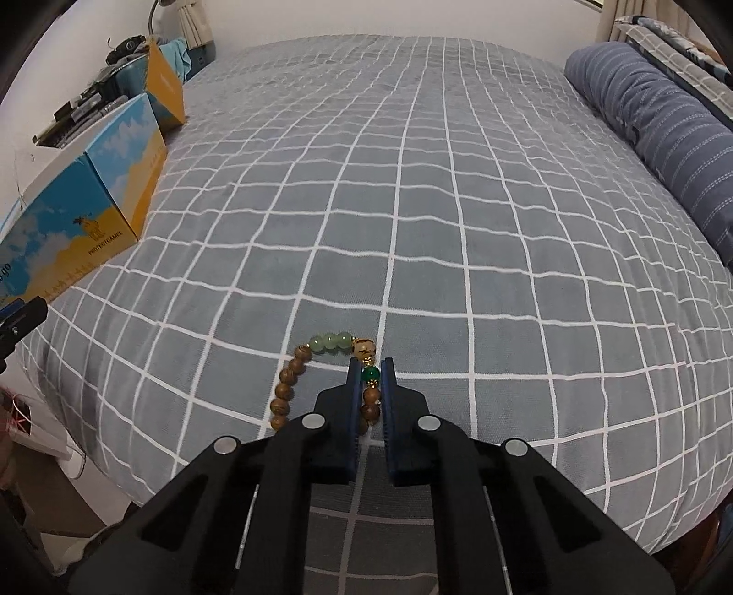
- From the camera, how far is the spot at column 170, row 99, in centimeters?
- 32 centimeters
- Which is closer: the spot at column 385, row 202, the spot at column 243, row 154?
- the spot at column 385, row 202
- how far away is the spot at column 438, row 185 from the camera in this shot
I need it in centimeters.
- 22 centimeters
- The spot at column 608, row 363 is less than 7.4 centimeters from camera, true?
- no
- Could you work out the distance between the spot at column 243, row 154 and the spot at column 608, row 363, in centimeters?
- 39 centimeters
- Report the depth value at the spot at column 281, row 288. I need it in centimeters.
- 16 centimeters
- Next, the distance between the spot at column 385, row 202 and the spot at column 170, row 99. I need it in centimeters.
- 50 centimeters
